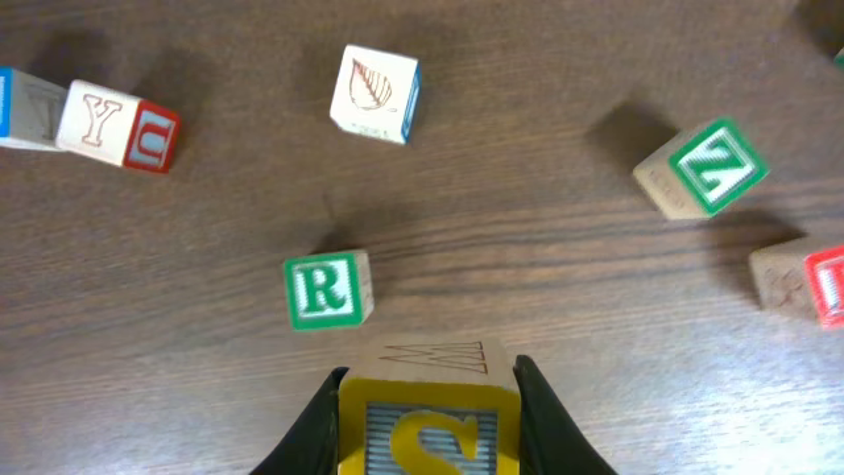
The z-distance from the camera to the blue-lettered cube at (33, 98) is 18.9cm.
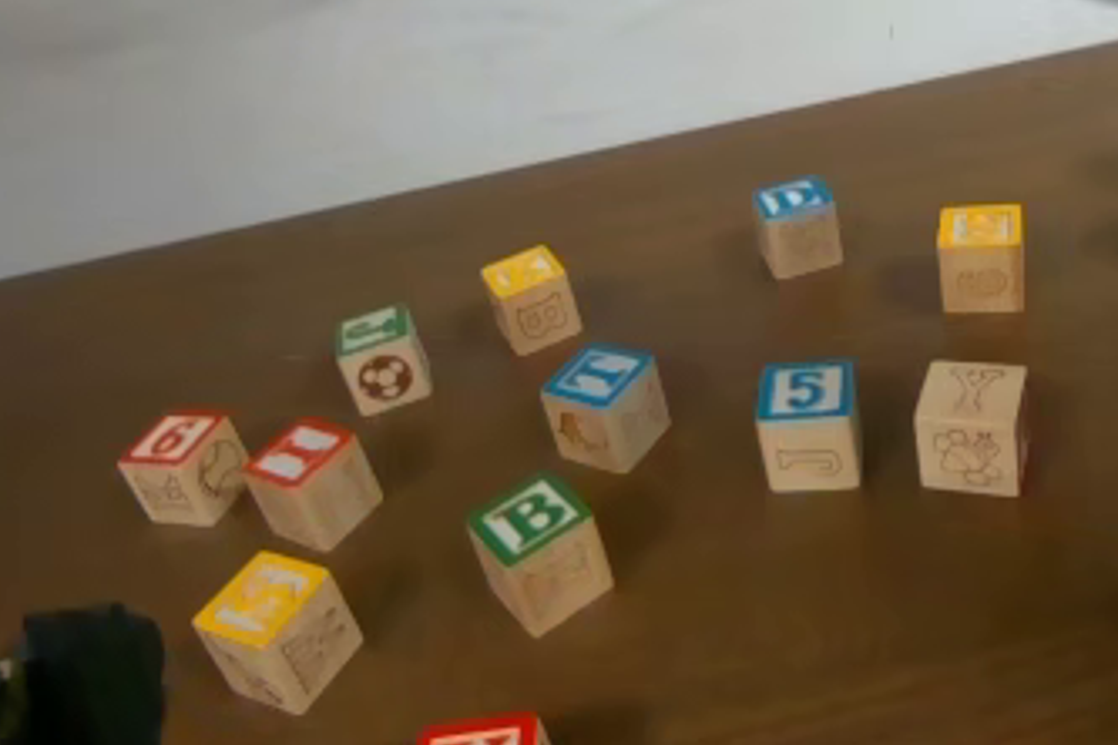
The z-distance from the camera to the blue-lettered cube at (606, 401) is 36.6cm.
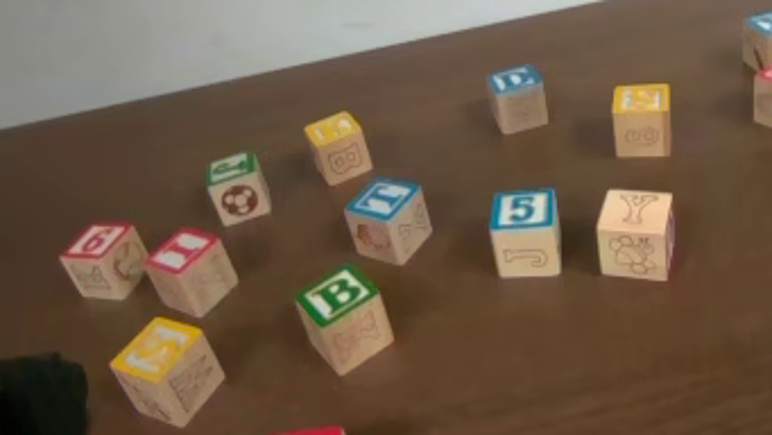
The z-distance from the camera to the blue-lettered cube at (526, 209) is 35.0cm.
